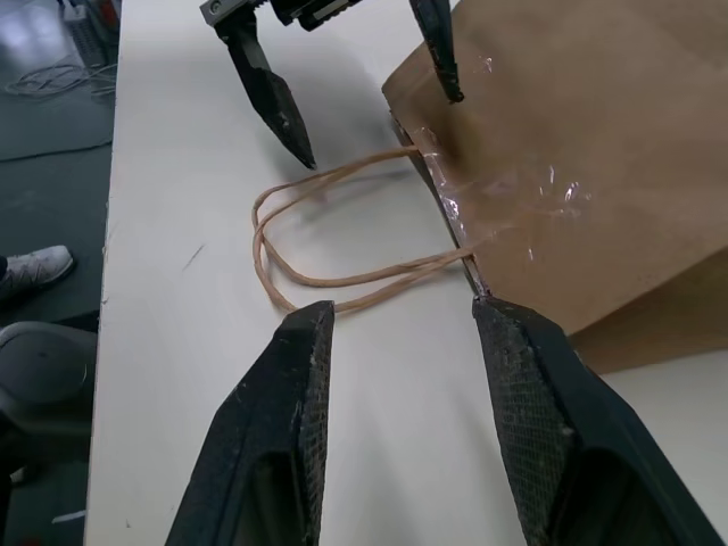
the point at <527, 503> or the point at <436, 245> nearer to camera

the point at <527, 503>

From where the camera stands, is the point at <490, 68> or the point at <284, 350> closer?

the point at <284, 350>

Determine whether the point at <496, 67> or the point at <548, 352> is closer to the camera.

the point at <548, 352>

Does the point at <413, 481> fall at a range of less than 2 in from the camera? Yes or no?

no

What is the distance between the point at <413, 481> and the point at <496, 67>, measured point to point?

7.1 in

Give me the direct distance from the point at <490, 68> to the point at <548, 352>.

7.1 in

